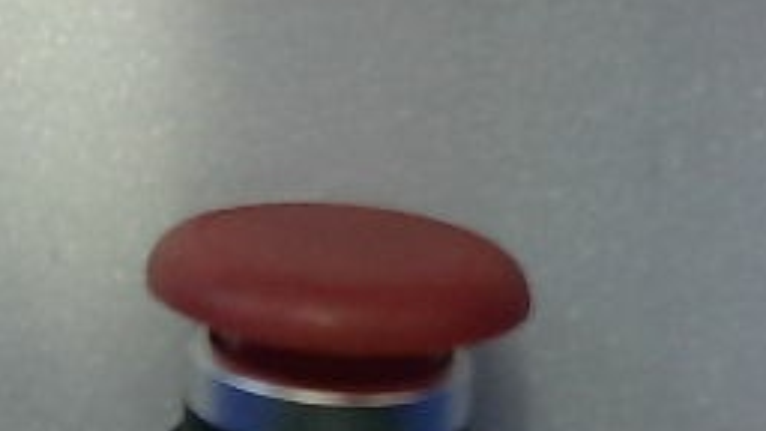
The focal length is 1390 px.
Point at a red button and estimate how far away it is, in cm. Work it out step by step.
Position in the image: (309, 291)
Edge pixels: (147, 278), (525, 312)
Span in pixels = sqrt((525 - 147)^2 + (312 - 278)^2) = 380 px
Physical span ≈ 3.7 cm
Depth = focal length * physical span / span in pixels = 1390 * 3.7 / 380 = 13.5 cm
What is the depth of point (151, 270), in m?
0.139
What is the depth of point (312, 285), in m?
0.129
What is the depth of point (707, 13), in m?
0.157
